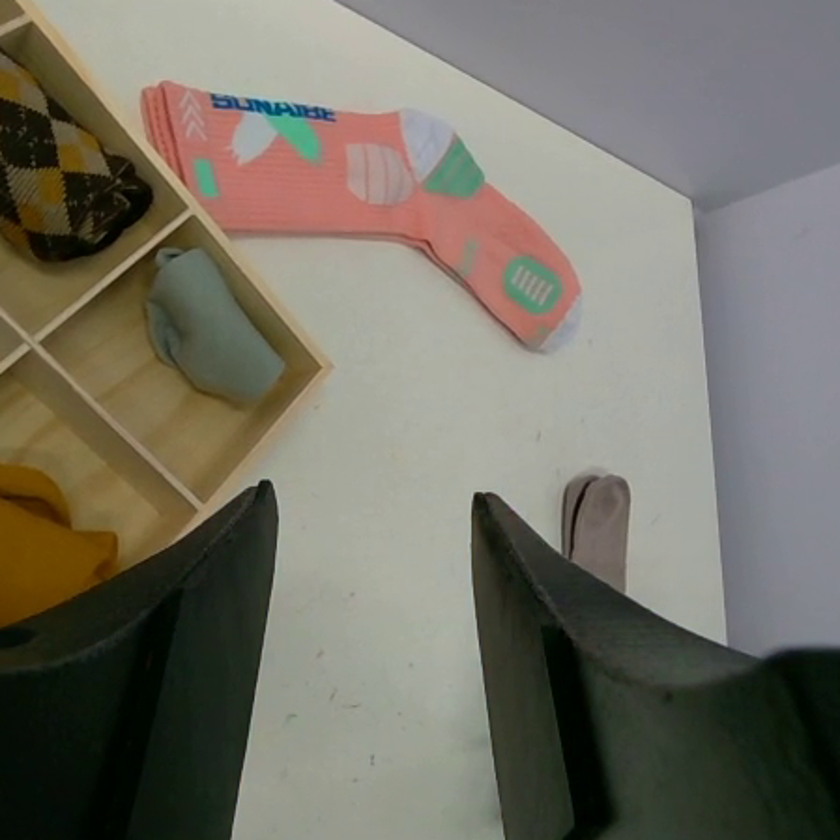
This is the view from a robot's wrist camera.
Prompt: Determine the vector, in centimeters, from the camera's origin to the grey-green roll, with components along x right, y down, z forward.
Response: (-10.3, -4.4, 37.9)

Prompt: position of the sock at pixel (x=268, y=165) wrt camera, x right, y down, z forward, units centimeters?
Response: (-8.1, -15.4, 44.7)

